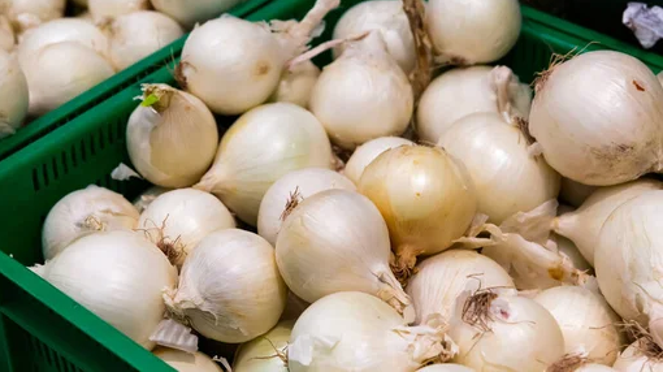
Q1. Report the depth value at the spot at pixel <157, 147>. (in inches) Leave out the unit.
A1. 37.0

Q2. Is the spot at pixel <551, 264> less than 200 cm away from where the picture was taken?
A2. Yes

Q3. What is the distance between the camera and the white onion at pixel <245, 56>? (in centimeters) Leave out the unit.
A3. 96.8

